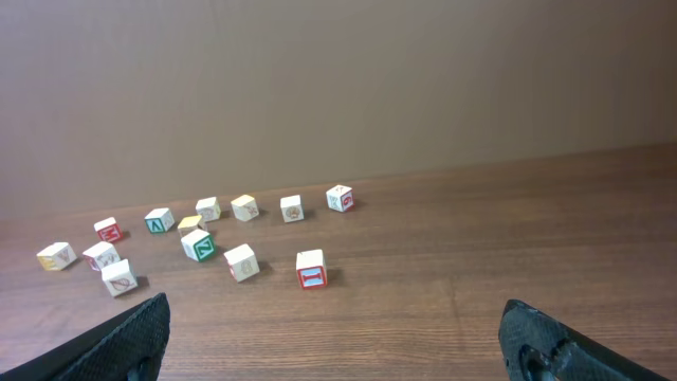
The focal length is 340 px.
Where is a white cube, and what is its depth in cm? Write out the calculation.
Position in the image: (240, 257)
Edge pixels: (236, 248), (248, 278)
Size in the image = √((248 − 236)² + (278 − 248)²) = 32 px
Actual size ≈ 3.9 cm
Depth = focal length × actual size ÷ size in the image = 340 × 3.9 ÷ 32 = 41.4 cm
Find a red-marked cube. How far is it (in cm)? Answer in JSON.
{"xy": [107, 228], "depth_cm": 55.5}
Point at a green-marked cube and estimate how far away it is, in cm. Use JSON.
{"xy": [159, 218], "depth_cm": 55.6}
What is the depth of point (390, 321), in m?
0.325
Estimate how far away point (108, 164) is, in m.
0.659
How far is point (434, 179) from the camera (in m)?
0.584
